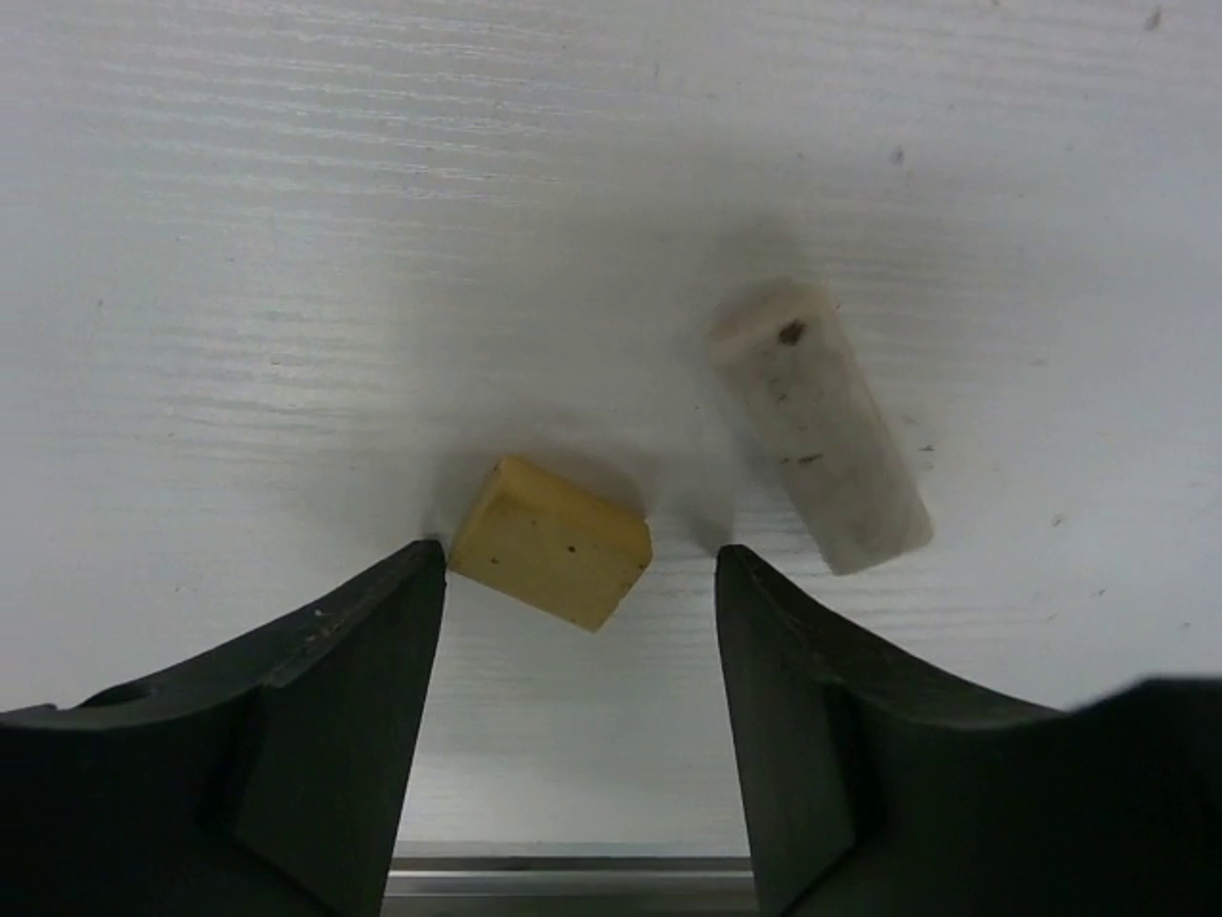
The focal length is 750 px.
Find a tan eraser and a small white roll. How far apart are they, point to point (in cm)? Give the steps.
Tan eraser: pixel (554, 545), depth ≈ 13.4 cm
Small white roll: pixel (783, 354), depth ≈ 12.6 cm
Offset across the image ≈ 5.1 cm
Depth offset = 13.4 − 12.6 = 0.8 cm
Total distance = √(offset across the image² + depth offset²) = √(5.1² + 0.8²) = 5.2 cm
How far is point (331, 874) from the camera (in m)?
0.09
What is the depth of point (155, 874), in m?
0.06
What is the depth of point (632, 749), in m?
0.18
